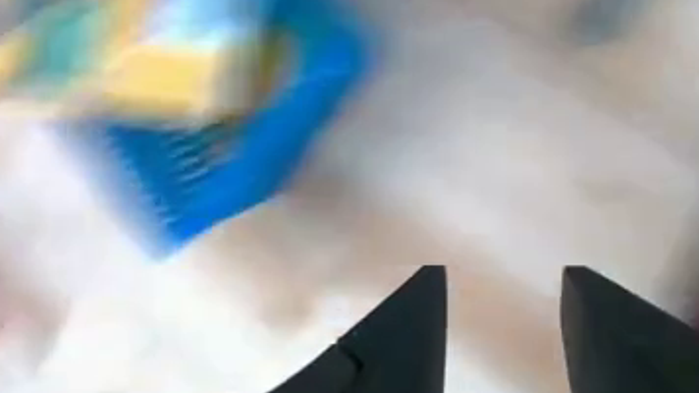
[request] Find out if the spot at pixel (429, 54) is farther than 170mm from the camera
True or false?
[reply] true
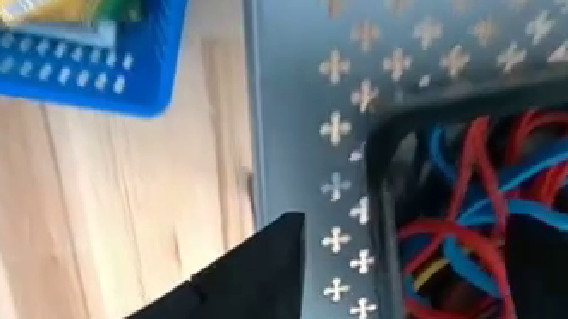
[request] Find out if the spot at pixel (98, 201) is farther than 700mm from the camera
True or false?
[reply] false
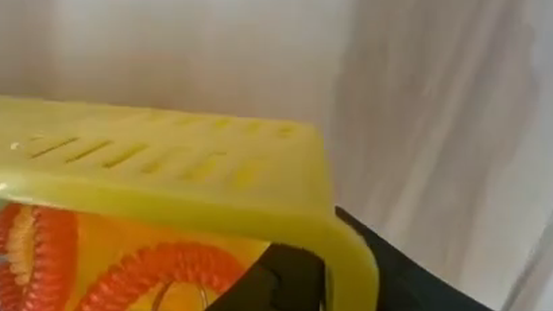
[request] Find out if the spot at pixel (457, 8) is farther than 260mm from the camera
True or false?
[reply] false
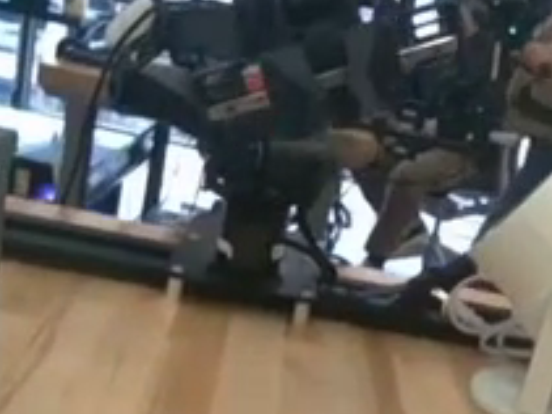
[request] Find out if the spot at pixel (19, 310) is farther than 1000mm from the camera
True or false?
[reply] false
